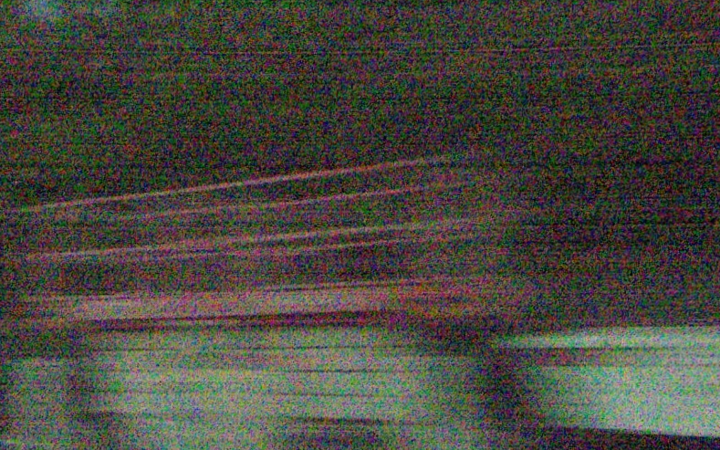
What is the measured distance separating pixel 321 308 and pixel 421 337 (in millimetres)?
1203

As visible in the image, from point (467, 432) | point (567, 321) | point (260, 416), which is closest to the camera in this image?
point (260, 416)

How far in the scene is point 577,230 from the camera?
11508mm

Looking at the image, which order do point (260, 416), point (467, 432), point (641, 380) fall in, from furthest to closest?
point (467, 432), point (260, 416), point (641, 380)

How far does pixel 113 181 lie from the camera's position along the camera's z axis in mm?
14642

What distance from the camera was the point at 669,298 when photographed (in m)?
9.29

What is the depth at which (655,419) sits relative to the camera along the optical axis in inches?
278

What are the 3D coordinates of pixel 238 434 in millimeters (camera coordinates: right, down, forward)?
(-1122, 1845, 8042)

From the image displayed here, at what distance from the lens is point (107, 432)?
28.0 feet

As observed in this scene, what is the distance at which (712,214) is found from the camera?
42.9 feet

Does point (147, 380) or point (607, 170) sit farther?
point (607, 170)

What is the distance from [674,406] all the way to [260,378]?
3.48 metres

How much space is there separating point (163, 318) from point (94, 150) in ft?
29.0

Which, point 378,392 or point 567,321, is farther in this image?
point 567,321

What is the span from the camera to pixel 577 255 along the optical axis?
11674 mm

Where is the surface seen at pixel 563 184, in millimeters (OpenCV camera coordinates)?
(2503, -443, 11783)

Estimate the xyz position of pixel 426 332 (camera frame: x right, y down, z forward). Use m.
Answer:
(0.64, 1.02, 8.86)

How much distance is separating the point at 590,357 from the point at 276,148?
674cm

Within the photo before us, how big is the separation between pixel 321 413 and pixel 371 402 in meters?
0.54

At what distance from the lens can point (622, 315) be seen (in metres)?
9.45

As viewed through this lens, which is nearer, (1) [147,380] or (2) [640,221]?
(1) [147,380]

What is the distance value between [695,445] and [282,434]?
357 cm

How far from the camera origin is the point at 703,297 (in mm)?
9146
